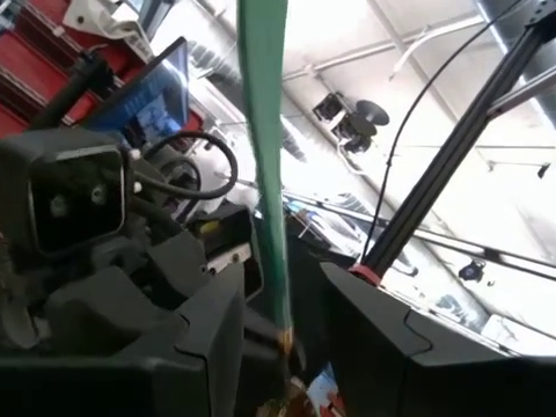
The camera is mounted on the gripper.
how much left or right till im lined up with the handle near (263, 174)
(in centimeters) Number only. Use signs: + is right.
-0.6
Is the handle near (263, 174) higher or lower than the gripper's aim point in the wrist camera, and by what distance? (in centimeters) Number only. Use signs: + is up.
3.2
